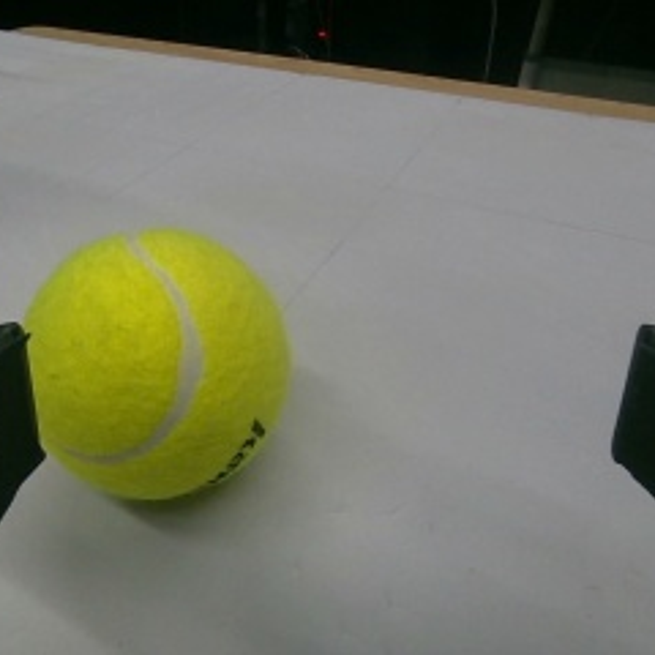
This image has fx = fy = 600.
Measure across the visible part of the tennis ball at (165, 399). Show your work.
Physical size ≈ 6.0 cm
Endpoints: (142, 234), (179, 496)
Apparent size = √((179 - 142)² + (496 - 234)²) = 265 px
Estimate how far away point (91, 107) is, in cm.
39.0
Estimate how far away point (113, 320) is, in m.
0.121
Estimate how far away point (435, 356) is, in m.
0.199
